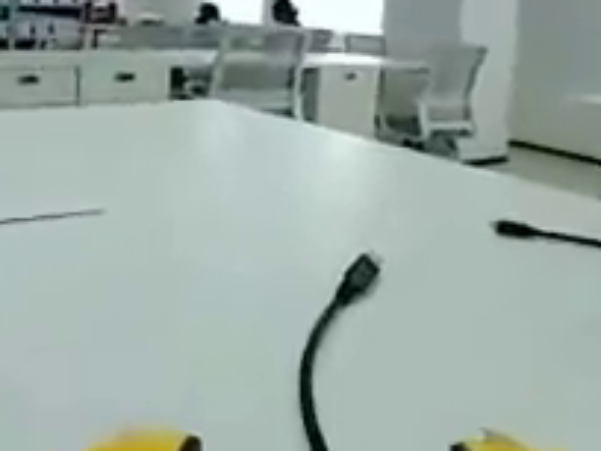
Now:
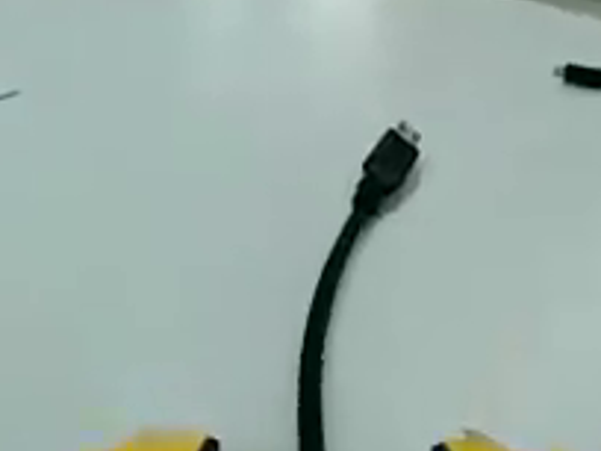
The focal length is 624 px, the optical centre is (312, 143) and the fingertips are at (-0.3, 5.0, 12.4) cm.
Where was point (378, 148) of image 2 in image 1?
[354, 265]
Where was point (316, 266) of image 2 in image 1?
[306, 337]
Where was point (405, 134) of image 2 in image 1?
[372, 257]
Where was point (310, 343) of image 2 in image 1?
[303, 387]
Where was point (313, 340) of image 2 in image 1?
[305, 385]
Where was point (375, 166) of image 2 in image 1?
[352, 275]
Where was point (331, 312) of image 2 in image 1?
[313, 368]
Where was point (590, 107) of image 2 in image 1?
[519, 252]
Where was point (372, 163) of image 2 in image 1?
[350, 273]
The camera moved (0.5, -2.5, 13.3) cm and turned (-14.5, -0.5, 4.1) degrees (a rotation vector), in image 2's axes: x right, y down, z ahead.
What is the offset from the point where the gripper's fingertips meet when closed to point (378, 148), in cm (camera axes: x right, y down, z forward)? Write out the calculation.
Match in image 1: (354, 265)
Lens distortion: small
Without the rotation = (354, 265) rotated by (14.5, 0.5, -4.1) degrees = (362, 102)
Disparity in y = 102 - 148 = -46 px
Pixels from centre = 102 - 143 = -41 px
Depth = (focal length × move down - pixels from centre × move ahead) / disparity = (624 × (-2.5) - (-41) × 13.3) / (-46) = (-1560 - (-545.3)) / (-46) = -1014.7 / (-46) = 22.1 cm
Right of the camera = (x - centre x) × depth / focal length = (378 - 312) × 22.1 / 624 = 2.3 cm
Down from the camera = (y - centre y) × depth / focal length = (148 - 143) × 22.1 / 624 = 0.2 cm
Offset = (right, down, depth) - fingertips = (2.3, 0.2, 22.1) - (-0.3, 5.0, 12.4) = (2.6, -4.8, 9.7) cm
Is that point where the fingertips would close? no
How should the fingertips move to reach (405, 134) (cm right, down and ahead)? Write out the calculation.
Match in image 1: (372, 257)
Lens distortion: too large to triangulate
Depth ≈ 24.8 cm
Right of the camera = (x - centre x) × depth / focal length = (405 - 312) × 24.8 / 624 = 3.7 cm
Down from the camera = (y - centre y) × depth / focal length = (134 - 143) × 24.8 / 624 = -0.4 cm
Offset = (right, down, depth) - fingertips = (3.7, -0.4, 24.8) - (-0.3, 5.0, 12.4) = (4.0, -5.4, 12.4) cm
Is that point where the fingertips would close? no
